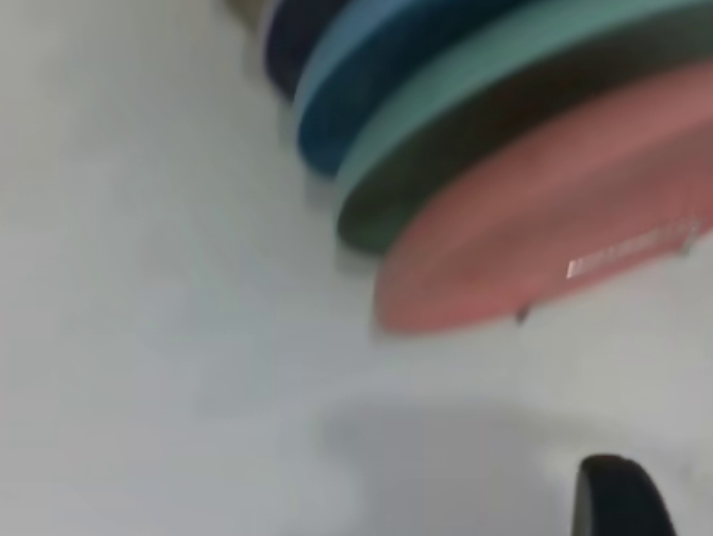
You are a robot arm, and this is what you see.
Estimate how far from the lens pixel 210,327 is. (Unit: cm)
50.7
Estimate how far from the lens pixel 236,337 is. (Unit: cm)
50.5
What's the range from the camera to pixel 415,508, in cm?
48.3
